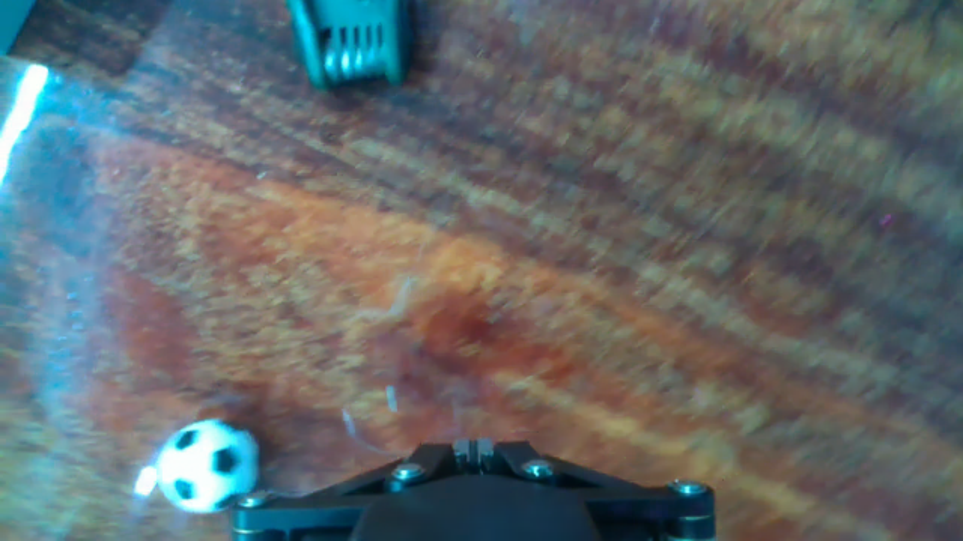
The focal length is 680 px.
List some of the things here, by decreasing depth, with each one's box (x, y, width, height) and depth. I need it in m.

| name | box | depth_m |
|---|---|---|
| small soccer ball | [156, 419, 103, 95] | 0.255 |
| teal plastic clip | [287, 0, 125, 90] | 0.255 |

